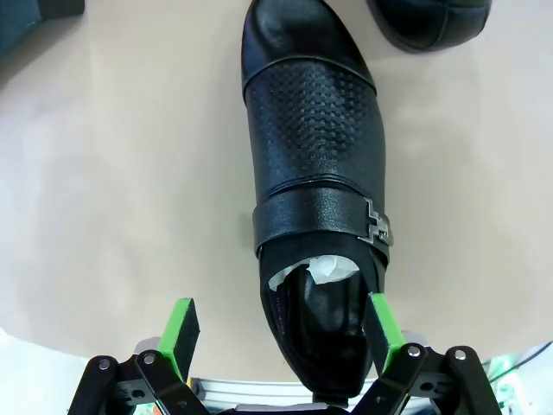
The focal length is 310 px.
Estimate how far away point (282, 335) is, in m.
0.175
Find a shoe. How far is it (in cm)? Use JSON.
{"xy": [323, 237], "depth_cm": 15.1}
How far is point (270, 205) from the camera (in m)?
0.164
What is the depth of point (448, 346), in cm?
25.5
